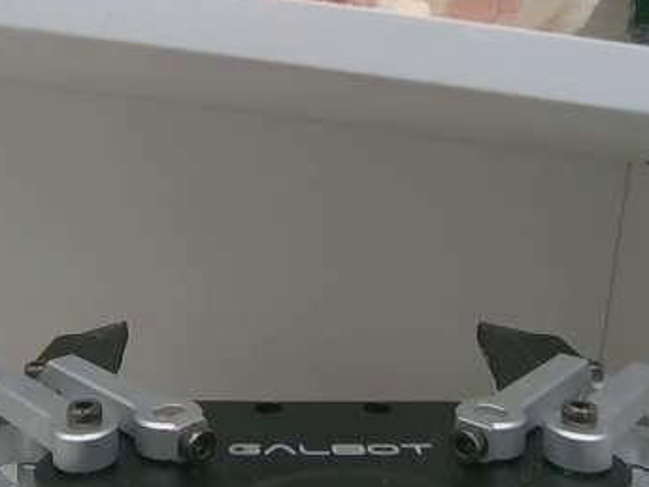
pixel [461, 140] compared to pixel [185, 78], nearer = pixel [185, 78]
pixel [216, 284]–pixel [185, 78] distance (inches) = 7.6
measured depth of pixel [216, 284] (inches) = 17.3
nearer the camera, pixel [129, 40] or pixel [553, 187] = pixel [129, 40]
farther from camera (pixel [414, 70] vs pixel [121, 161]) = pixel [121, 161]
